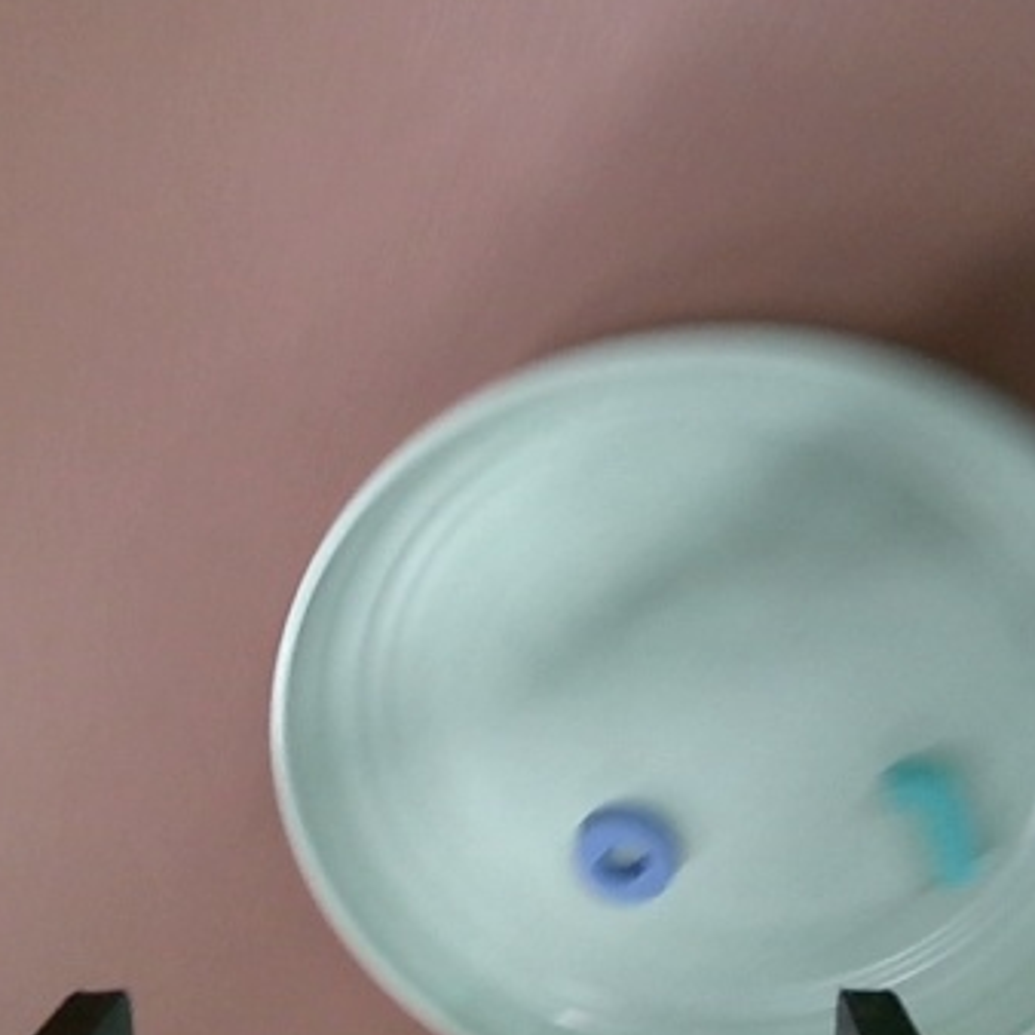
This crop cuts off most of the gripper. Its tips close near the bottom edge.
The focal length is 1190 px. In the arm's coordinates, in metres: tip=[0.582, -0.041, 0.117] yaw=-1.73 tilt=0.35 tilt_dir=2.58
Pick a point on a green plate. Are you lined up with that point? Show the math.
Green plate: at (494, 558)
Spot straight below the gripper: (587, 637)
Offset right in the picture ~ -0.021 m
Offset up in the picture ~ 0.019 m
Picture right, in the arm's axes = (cos(yaw), sin(yaw)) = (cos(-1.73), sin(-1.73)) = (-0.159, -0.987)
Picture up, in the arm's axes = (-sin(yaw), cos(yaw)) = (0.987, -0.159)
Move = offset right * picture right + offset up * picture up = -0.021 * (-0.159, -0.987) + 0.019 * (0.987, -0.159) = (0.022, 0.018) m
New position = tip + move = (0.582, -0.041) + (0.022, 0.018) = (0.604, -0.023) m
Length of the move = sqrt(0.022**2 + 0.018**2) = 0.028 m
Lined up (within 0.02 m)? 0.028 >= 0.02, so no
